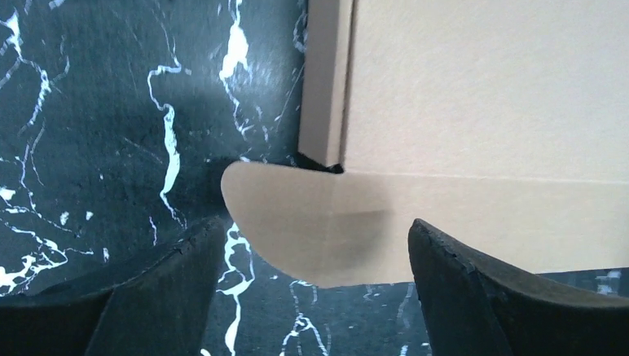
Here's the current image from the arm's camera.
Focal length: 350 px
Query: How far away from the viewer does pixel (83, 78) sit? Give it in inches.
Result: 7.0 inches
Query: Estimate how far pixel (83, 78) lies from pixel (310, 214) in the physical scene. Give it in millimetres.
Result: 134 millimetres
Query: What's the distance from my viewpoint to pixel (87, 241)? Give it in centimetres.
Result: 19.3 centimetres
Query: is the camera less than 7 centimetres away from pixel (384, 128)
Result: no
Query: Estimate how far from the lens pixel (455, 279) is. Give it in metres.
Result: 0.096 metres
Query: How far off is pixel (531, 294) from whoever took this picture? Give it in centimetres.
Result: 6.9 centimetres
